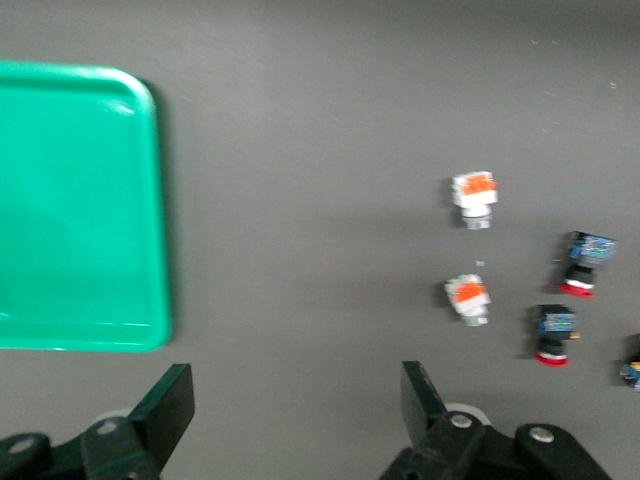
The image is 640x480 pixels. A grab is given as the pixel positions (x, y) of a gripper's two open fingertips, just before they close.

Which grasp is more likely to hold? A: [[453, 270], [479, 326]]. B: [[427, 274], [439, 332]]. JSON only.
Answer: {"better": "A", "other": "misses"}

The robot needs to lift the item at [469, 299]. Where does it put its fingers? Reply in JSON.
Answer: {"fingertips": [[444, 307], [488, 290]]}

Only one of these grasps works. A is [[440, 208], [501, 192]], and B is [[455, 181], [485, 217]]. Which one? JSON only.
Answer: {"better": "A", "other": "finger_hits_object"}

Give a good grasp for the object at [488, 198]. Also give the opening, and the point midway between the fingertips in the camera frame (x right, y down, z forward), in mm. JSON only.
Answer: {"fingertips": [[446, 204], [495, 194]], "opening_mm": 59, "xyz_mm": [175, -53, 457]}

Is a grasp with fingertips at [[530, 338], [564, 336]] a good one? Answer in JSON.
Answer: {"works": true}

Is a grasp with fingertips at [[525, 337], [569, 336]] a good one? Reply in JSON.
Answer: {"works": true}

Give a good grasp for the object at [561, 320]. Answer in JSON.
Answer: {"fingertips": [[522, 331], [574, 326]]}

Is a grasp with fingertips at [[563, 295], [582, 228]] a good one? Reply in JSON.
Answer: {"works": true}

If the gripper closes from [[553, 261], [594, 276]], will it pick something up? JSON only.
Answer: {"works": true}

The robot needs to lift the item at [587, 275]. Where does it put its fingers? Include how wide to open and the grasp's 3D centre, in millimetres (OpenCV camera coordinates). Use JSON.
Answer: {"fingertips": [[560, 293], [608, 234]], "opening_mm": 90, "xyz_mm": [328, 25, 482]}

